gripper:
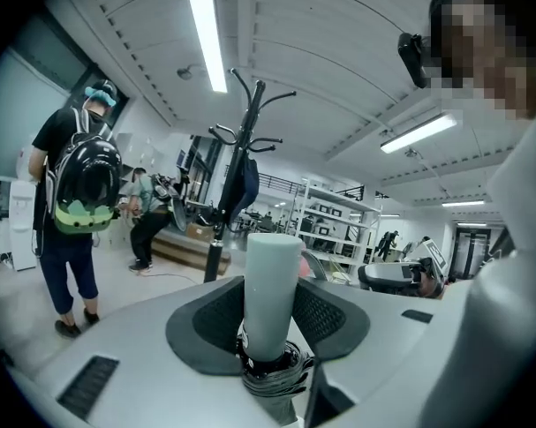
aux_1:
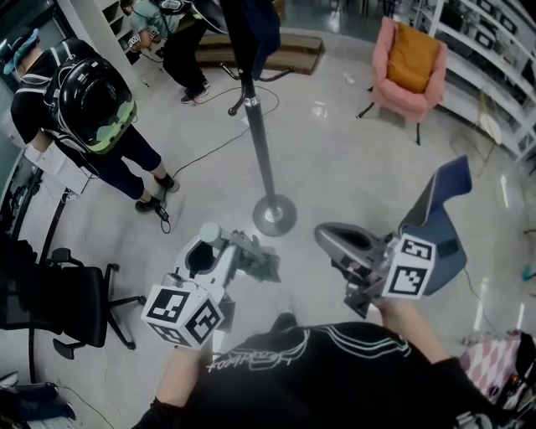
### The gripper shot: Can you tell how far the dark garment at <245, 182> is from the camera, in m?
The depth is 0.47 metres.

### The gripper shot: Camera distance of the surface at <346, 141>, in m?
Roughly 2.12 metres from the viewpoint.

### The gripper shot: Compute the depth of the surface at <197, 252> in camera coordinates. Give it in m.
The depth is 2.30 metres.

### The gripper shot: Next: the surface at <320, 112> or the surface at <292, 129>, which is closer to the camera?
The surface at <320, 112> is nearer.

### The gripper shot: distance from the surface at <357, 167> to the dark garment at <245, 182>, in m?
Just about 3.62 metres.

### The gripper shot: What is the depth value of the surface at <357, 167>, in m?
Maybe 2.97 metres.

